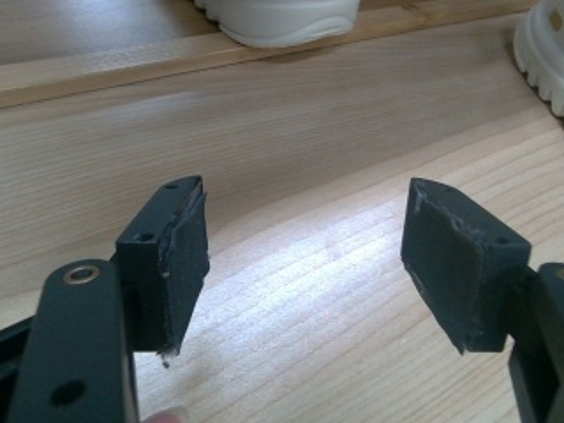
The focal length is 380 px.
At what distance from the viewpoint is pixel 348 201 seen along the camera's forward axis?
7.19 inches

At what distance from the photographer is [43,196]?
0.159m

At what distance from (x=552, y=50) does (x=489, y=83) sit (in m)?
0.043

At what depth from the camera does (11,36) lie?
20.7 centimetres

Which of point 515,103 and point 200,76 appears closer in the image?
point 200,76

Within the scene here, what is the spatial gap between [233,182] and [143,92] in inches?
3.01

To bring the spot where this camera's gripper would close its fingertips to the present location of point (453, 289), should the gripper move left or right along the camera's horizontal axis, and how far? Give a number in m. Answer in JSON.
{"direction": "right", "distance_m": 0.035}

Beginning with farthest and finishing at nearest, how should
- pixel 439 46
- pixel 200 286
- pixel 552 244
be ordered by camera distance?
pixel 439 46
pixel 552 244
pixel 200 286

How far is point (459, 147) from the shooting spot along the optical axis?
8.59 inches

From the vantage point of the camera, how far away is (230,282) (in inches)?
5.90

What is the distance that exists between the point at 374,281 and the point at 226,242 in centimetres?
6.4

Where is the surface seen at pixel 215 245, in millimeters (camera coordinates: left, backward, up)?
(27, -158, -14)

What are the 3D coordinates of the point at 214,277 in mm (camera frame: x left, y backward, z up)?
(27, -150, -26)

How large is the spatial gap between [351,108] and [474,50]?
0.136 m

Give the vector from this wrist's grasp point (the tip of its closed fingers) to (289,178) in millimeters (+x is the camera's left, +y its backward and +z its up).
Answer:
(1, -77, 11)

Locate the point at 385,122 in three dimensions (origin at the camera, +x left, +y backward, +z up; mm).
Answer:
(-59, -220, 51)

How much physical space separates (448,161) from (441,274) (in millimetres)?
136

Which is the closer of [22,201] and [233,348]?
[233,348]

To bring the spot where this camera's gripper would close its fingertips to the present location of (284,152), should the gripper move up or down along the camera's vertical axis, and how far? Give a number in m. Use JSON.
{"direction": "up", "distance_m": 0.025}

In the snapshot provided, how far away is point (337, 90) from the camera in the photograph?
0.758 ft

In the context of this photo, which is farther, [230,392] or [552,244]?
[552,244]

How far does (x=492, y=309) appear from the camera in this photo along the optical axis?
80 mm

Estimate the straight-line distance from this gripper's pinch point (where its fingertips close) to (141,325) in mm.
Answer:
52

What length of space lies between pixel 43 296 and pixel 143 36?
20.2 cm

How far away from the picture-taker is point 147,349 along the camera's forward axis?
0.270ft

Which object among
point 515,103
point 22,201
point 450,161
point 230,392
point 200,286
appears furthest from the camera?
point 515,103

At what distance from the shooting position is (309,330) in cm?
14.4
